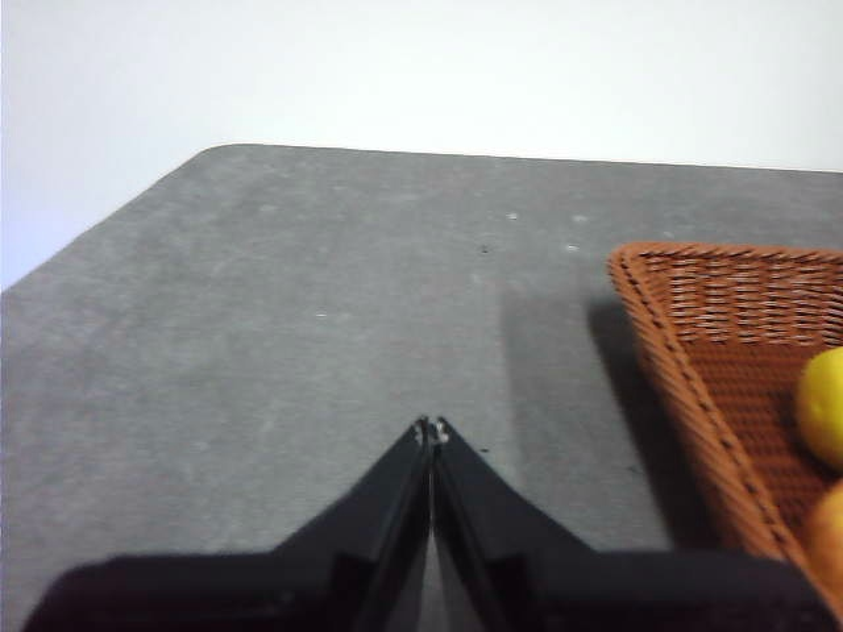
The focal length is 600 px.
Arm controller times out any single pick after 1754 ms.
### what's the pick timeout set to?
The pick timeout is 1754 ms.

### I need the distance between the fingertips and the spot seen at 822,404. Give it in m. Reply in plain English.
The straight-line distance between the gripper tips and the spot seen at 822,404 is 0.227 m.

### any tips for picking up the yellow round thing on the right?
Come in from above so you clear the basket rim, and grip it gently.

### What's the along-axis gap between the gripper tips and the basket seen at 711,344, in m? Reply in plain English.
Only counting the approach direction, the basket seen at 711,344 is forward of the fingertip plane by 0.233 m.

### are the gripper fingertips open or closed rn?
closed, tips together

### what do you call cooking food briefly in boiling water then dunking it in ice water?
blanching

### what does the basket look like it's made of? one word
wicker

